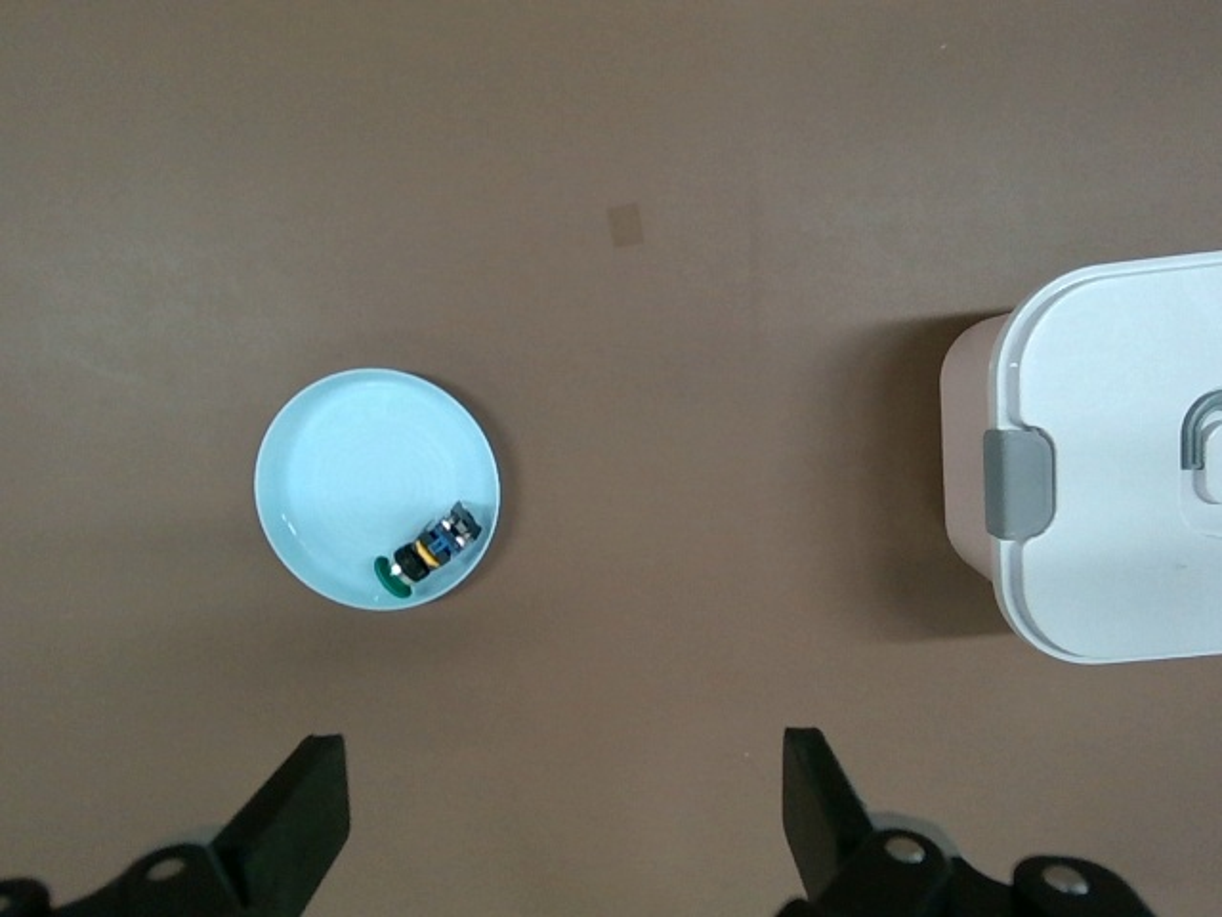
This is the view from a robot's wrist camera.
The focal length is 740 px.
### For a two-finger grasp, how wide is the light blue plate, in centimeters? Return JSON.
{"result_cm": 18.6}

